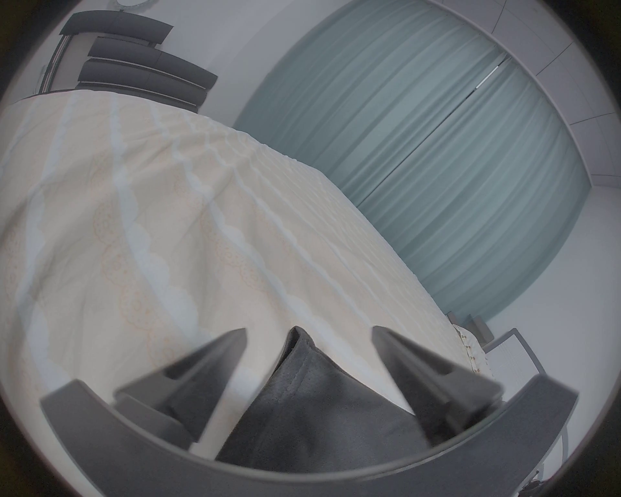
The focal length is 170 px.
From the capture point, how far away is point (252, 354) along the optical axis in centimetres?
8.6

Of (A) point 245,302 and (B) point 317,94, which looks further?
(B) point 317,94

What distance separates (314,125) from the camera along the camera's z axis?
4.041 ft

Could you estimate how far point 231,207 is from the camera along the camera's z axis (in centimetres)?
16.3

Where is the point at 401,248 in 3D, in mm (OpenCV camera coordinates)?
(725, -2, 1222)

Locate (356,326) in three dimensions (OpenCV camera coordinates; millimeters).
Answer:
(52, 88, 175)

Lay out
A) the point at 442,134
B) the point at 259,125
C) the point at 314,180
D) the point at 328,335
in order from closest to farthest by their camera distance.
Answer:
1. the point at 328,335
2. the point at 314,180
3. the point at 442,134
4. the point at 259,125

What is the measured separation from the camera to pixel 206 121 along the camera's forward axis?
0.956 feet

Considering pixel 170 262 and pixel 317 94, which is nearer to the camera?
pixel 170 262

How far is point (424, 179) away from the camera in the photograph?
3.394ft

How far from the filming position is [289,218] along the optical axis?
0.241 metres

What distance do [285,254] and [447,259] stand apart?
1451mm

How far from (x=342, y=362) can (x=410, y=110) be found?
1.574m

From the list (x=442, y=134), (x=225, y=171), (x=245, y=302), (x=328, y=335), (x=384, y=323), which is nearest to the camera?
(x=245, y=302)

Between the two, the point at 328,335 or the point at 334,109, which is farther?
the point at 334,109

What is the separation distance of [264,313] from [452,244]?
1.485m

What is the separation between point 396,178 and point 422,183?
20.3 cm

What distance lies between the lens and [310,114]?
3.990 feet

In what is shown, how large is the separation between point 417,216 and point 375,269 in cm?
103.8

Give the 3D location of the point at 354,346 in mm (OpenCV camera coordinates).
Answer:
(44, 98, 149)

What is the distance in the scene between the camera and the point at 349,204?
0.866 meters

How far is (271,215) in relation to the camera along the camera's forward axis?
0.210 metres

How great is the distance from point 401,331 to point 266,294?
259 millimetres
